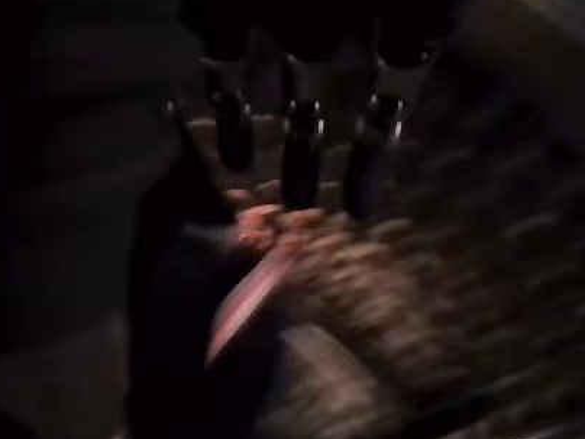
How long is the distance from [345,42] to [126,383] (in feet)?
0.23

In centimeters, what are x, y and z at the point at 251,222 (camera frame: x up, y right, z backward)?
(-0.1, -1.3, -14.1)

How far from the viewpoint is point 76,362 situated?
73mm

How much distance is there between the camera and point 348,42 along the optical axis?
3.38 inches

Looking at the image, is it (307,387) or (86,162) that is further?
(307,387)

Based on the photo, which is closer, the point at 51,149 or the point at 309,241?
the point at 51,149

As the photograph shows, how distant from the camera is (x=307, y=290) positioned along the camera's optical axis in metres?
0.15

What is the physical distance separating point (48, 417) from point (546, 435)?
12.0 centimetres

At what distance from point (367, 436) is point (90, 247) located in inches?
3.78

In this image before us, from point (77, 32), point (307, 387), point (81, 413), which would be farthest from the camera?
point (307, 387)

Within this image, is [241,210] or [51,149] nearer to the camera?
[51,149]

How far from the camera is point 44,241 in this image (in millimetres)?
63

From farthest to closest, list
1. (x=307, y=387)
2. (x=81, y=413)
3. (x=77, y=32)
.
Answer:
(x=307, y=387) → (x=81, y=413) → (x=77, y=32)

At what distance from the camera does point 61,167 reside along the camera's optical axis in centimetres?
6.2

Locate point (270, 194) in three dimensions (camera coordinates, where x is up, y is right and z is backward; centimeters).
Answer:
(0.8, -0.7, -14.6)

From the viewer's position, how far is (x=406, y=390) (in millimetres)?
137

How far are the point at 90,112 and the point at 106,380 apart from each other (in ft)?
0.15

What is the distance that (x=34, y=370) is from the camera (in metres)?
0.07

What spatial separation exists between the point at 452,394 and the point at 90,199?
120 millimetres

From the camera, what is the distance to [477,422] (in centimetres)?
13.0

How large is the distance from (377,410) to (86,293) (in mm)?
94

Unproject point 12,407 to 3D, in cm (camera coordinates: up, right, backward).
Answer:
(-3.2, -4.9, -7.2)

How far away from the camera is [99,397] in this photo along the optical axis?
78mm
